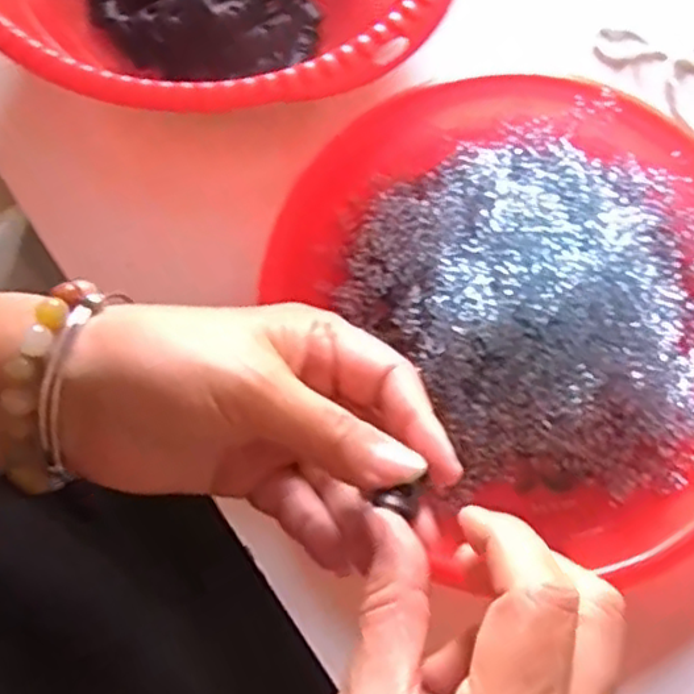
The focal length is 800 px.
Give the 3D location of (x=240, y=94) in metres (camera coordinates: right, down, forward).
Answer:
(-0.041, -0.098, 0.303)

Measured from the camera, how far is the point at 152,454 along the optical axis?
27.4 cm

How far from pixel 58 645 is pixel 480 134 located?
0.29m

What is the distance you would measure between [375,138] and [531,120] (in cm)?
7.3

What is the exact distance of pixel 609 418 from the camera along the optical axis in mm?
343

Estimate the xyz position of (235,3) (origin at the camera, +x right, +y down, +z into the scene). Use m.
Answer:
(-0.054, -0.166, 0.373)

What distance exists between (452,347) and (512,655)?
0.15 meters

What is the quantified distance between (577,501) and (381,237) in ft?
0.47

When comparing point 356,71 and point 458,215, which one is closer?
point 356,71

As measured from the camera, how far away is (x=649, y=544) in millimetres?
335

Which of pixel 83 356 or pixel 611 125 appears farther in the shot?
pixel 611 125

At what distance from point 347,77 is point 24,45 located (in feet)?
0.40

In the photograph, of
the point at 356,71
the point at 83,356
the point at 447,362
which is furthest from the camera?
the point at 447,362

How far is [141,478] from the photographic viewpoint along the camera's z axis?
0.28 metres

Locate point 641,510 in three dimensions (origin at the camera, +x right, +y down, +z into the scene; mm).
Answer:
(126, 68, 345)

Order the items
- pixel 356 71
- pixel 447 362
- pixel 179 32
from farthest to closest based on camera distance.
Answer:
pixel 179 32 → pixel 447 362 → pixel 356 71

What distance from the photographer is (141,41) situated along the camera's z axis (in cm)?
37.0

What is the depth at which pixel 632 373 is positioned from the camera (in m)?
0.32

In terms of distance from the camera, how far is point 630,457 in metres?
0.34

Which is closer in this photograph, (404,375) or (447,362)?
(404,375)

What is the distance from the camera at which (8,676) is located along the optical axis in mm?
350

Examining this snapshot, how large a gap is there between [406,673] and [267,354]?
0.10 m

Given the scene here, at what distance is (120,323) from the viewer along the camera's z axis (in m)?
0.26
